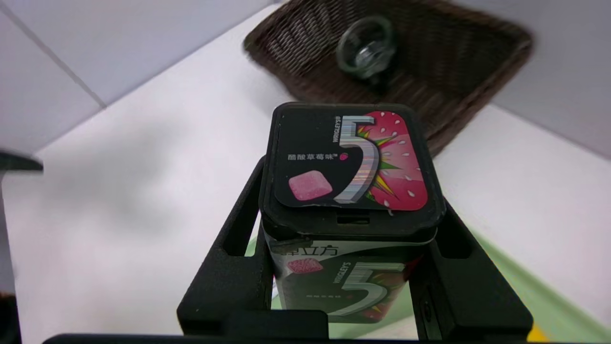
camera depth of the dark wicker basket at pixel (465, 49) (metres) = 0.35
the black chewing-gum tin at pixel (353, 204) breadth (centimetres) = 5
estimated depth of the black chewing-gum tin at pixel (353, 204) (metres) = 0.08
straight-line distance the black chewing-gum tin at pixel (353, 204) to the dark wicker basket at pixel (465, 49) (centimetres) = 35
